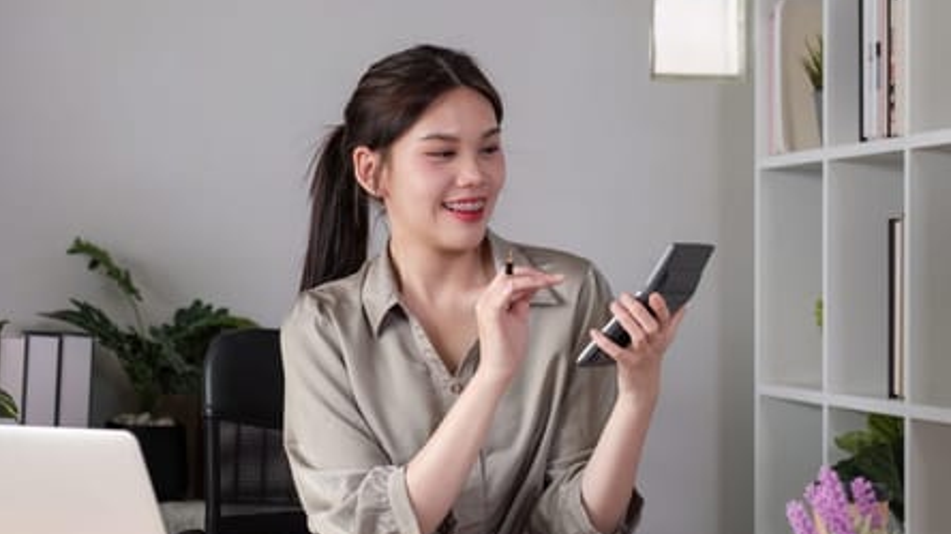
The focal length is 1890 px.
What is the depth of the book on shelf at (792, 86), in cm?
362.9
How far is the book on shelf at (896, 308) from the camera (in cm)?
332.6
